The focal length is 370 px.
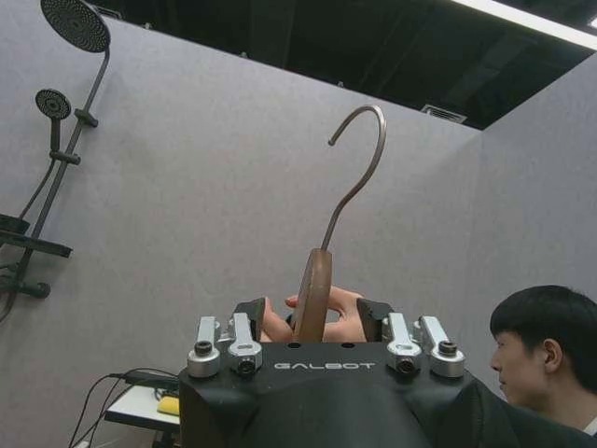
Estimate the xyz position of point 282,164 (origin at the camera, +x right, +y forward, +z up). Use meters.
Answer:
(-0.057, 1.647, 0.279)

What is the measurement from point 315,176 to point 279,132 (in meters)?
0.267

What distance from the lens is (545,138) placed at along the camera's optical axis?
140.6 cm

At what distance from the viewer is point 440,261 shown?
5.505 feet

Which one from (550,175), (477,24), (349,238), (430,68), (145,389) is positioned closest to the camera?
(145,389)

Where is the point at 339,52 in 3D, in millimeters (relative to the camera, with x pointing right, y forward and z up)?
(523, 4298, 2060)

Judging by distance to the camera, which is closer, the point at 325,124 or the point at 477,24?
the point at 325,124

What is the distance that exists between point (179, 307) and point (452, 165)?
1428 mm

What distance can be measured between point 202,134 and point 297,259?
27.15 inches

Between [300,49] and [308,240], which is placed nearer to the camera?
[308,240]

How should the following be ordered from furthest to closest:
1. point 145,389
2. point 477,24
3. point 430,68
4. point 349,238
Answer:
point 430,68 → point 477,24 → point 349,238 → point 145,389

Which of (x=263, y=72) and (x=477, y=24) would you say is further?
(x=477, y=24)

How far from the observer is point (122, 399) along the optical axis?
3.240 feet

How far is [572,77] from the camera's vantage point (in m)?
1.332

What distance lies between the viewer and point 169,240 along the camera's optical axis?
4.936 feet

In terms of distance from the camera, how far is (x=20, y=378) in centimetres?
132.3

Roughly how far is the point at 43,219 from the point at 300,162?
106.6 cm

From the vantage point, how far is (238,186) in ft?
5.238

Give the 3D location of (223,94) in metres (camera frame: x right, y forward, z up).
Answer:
(-0.328, 1.669, 0.606)

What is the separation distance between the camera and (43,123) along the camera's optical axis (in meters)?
1.513

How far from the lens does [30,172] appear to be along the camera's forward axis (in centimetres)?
146.7

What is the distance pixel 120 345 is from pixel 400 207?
4.342 feet

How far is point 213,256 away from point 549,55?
417.1 centimetres
